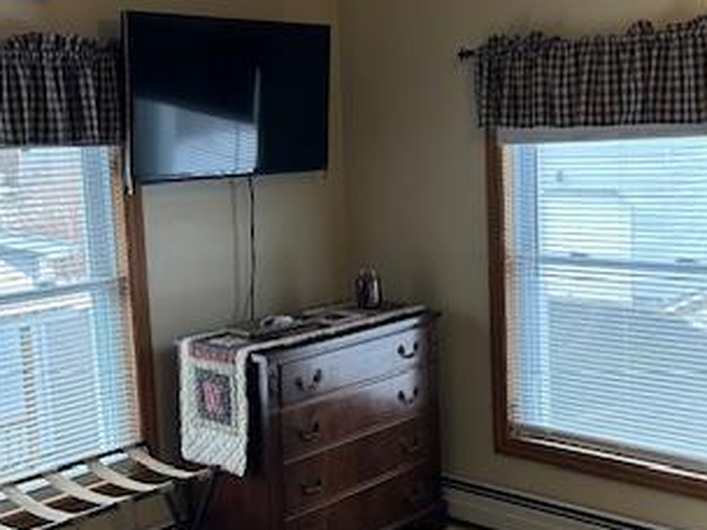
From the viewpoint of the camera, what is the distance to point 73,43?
337 cm

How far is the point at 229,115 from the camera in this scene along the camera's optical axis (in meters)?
3.70

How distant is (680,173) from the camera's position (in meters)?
3.47

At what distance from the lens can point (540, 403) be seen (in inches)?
157

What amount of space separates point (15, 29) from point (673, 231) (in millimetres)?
2283

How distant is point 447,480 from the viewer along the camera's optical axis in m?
4.27

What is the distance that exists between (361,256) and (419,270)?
32 cm

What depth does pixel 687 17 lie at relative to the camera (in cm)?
336

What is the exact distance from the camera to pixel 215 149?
3.66 m

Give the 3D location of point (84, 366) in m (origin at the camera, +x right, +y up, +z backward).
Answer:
(-0.94, -0.35, -3.61)

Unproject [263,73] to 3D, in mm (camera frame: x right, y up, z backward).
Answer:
(-328, 703, -3785)

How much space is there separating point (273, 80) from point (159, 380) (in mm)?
1186

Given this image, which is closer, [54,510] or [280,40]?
[54,510]

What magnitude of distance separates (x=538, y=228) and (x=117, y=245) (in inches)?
61.3

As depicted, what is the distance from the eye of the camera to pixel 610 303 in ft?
12.3

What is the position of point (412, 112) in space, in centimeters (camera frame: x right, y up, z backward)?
(24, 61, -416)

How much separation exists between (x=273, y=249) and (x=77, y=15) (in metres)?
1.20

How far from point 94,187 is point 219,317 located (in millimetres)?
729

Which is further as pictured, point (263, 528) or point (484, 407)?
point (484, 407)

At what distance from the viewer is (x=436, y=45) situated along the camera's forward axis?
4.05 m

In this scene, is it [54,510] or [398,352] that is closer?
[54,510]
